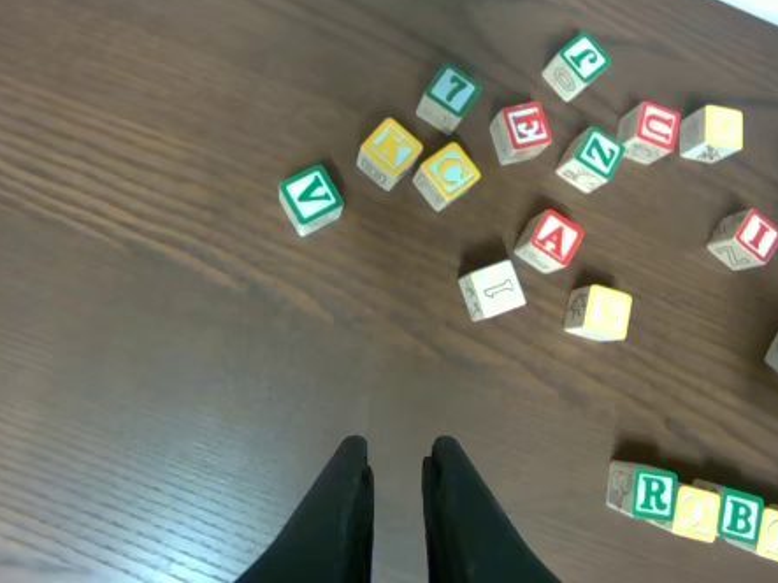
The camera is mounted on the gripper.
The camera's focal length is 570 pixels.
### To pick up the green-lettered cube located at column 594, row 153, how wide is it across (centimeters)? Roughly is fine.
about 4 cm

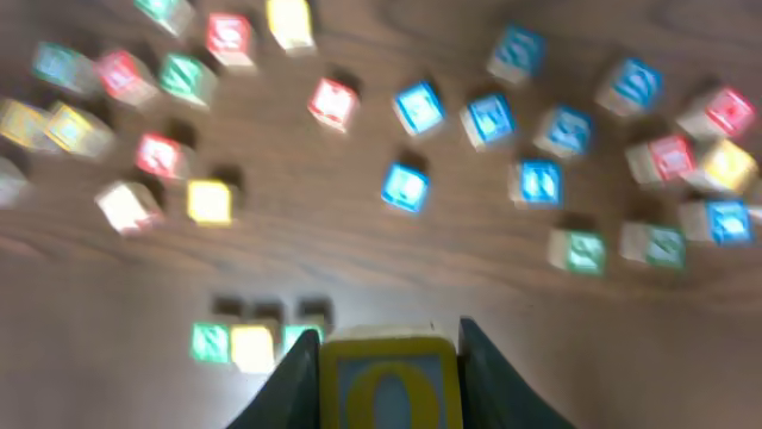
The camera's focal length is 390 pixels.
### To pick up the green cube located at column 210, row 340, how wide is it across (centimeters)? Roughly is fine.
about 3 cm

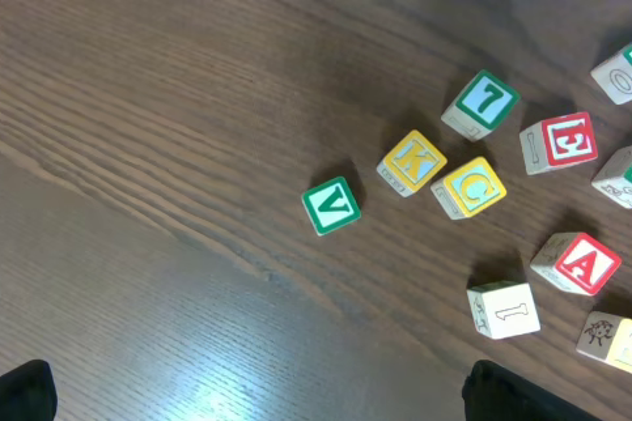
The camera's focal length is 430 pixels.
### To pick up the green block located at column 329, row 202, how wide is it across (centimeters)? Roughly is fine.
about 3 cm

